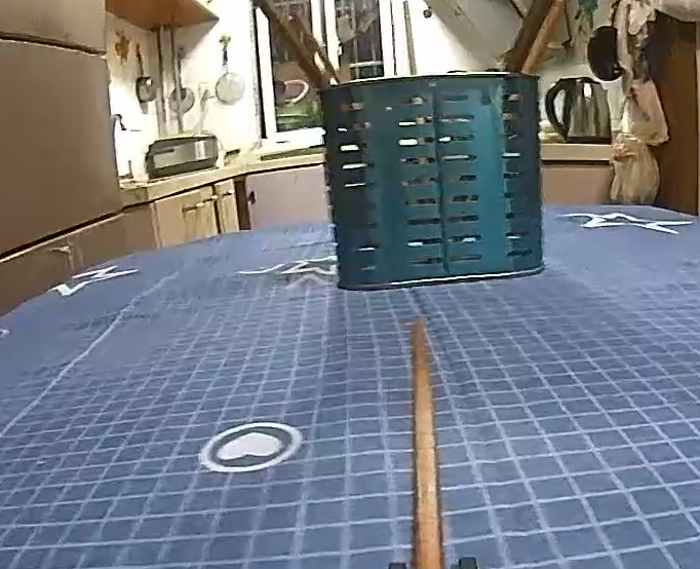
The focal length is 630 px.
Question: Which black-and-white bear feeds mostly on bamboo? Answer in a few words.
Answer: the giant panda

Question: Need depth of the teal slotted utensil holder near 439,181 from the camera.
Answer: It's 0.411 m away.

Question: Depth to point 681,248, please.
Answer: Around 0.501 m.

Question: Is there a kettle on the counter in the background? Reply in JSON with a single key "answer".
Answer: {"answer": "yes"}

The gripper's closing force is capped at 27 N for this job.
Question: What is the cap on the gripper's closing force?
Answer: The gripper's closing force is capped at 27 N.

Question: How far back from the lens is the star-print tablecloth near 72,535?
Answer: It's about 0.170 m away.

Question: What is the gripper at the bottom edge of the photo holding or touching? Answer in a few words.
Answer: a thin brown wooden stick

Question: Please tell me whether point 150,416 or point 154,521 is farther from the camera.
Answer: Point 150,416 is more distant.

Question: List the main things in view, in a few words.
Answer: slotted holder, wooden stick, patterned tablecloth, kettle, toaster, cabinets, window

